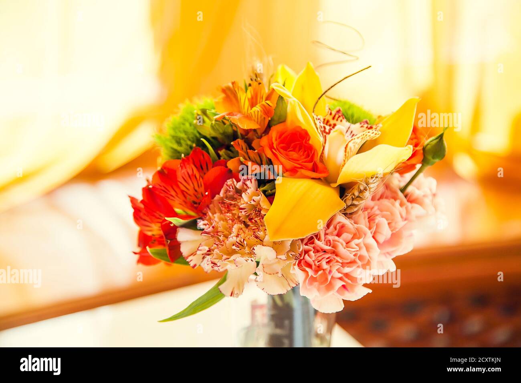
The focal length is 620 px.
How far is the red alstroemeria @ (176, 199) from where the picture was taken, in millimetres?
448 mm
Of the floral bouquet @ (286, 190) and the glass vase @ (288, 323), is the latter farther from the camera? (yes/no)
yes
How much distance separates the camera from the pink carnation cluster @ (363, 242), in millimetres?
438 mm
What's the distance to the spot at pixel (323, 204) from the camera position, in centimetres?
43 cm
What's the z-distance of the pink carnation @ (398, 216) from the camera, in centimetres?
45 cm
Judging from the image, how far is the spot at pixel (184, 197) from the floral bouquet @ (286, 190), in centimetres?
8 cm
